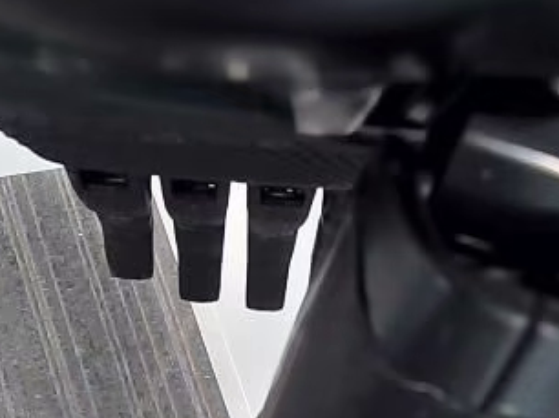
Seen from the camera, the spot at pixel <42, 373> lies at a depth of 58.1 cm.
The camera is separated from the spot at pixel <218, 351> by 58.1 cm.
The spot at pixel <42, 338> lies at a distance from the spot at pixel <42, 373> of about 3.9 cm.
The spot at pixel <73, 402> is at a depth of 57.6 cm.
For the spot at pixel <256, 77> versus the spot at pixel <163, 413>, the deeper object is the spot at pixel <163, 413>.
The distance from the camera to the spot at pixel <33, 391> is 57.1 cm.
Relative to the camera, the spot at pixel <42, 338> sits at a depth of 59.7 cm.
